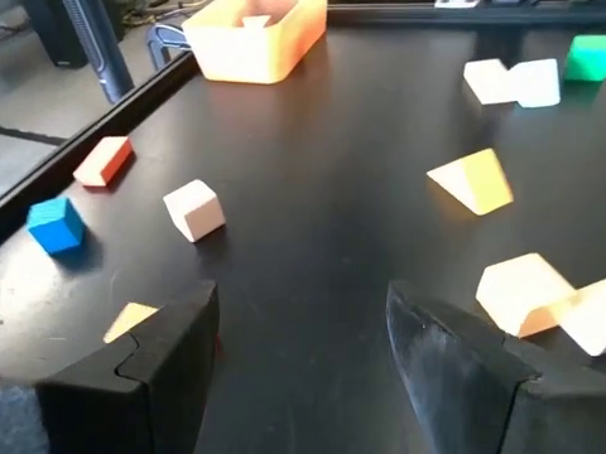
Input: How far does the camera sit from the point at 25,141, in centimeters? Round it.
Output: 220
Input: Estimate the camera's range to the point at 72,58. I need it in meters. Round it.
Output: 2.91
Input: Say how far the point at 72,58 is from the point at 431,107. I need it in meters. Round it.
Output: 3.31
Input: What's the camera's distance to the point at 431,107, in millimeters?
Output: 403
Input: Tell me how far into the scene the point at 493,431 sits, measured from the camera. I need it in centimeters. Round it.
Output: 7
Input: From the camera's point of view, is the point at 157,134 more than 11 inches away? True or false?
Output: true
